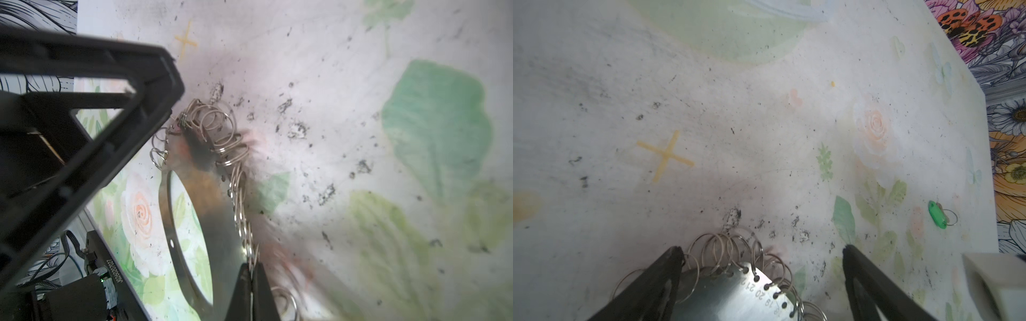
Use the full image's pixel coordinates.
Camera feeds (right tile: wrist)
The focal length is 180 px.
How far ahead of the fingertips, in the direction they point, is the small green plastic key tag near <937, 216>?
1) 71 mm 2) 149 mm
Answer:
2) 149 mm
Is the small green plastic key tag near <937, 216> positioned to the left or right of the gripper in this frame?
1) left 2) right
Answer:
2) right
